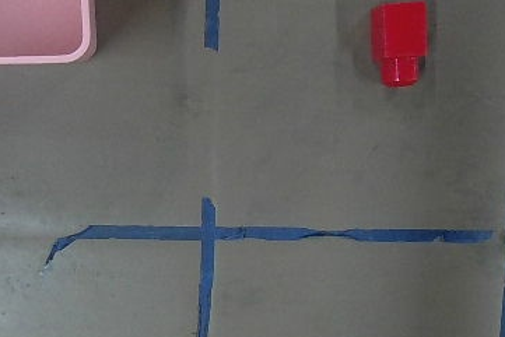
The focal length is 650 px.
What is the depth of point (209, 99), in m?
0.471
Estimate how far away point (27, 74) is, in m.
0.457
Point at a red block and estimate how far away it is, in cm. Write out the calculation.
Pixel: (397, 41)
Edges: (397, 1), (401, 86)
Span in pixels = sqrt((401 - 397)^2 + (86 - 1)^2) = 85 px
Real span: about 5.8 cm
Distance from the camera = focal length * real span / span in pixels = 650 * 5.8 / 85 = 44.4 cm
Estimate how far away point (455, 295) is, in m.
0.506
